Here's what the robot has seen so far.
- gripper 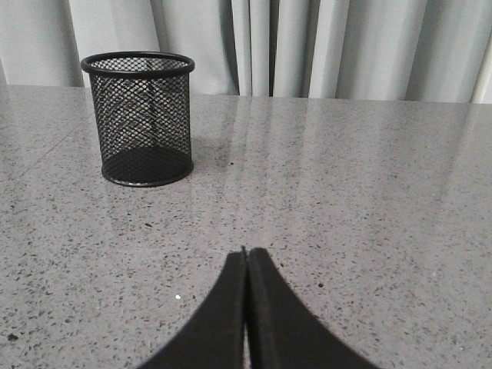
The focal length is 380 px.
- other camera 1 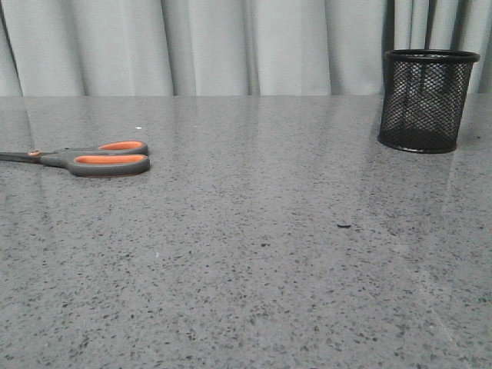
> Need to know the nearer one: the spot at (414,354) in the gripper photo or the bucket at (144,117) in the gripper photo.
The spot at (414,354) in the gripper photo
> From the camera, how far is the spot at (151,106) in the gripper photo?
28.8 cm
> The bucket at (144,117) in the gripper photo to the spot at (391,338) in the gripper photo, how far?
22.2 cm
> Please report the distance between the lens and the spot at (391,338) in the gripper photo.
19.0 cm
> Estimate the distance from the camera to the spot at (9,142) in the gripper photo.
38.6 cm
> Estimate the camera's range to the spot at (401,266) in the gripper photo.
23.8 cm
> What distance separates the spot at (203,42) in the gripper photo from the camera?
59.4 cm
